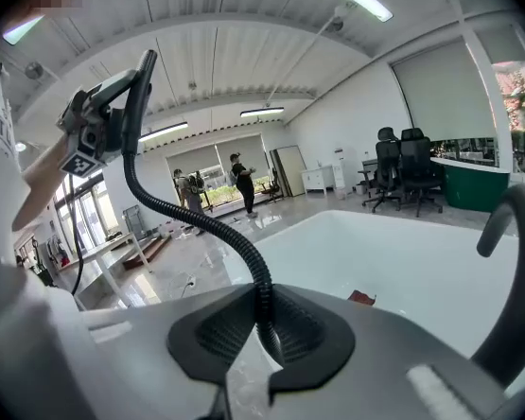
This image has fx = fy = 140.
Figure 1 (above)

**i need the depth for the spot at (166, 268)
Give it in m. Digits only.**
1.95

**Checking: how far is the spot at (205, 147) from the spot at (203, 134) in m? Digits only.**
0.45

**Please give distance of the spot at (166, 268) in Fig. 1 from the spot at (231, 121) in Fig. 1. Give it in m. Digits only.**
4.10

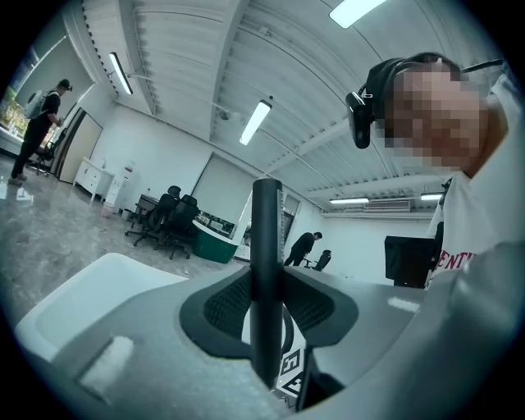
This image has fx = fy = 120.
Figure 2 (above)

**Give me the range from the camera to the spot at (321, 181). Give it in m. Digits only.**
3.22

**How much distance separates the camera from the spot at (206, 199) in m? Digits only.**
3.16

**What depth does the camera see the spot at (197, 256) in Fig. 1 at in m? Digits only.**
2.14

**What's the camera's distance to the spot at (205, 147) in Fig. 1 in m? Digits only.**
4.21

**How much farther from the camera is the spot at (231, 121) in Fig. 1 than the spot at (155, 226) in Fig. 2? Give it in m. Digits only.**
2.23

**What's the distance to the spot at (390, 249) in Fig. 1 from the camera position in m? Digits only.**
0.50

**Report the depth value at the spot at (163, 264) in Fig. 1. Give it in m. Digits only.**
2.10

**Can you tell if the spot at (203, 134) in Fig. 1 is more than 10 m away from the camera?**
Nope.

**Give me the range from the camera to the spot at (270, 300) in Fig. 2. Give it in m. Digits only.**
0.09

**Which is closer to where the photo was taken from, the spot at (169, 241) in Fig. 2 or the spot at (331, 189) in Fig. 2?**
spot at (169, 241) in Fig. 2

